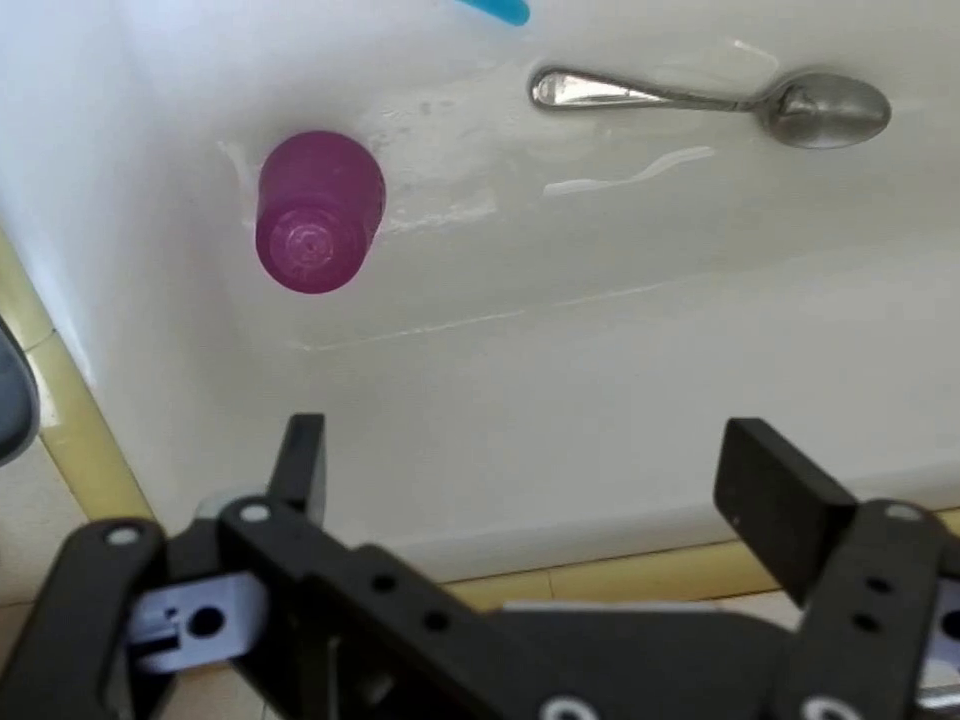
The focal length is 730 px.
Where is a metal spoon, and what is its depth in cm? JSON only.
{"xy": [826, 111], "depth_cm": 40.2}
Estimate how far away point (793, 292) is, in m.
0.463
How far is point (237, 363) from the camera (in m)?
0.463
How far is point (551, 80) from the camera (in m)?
0.415
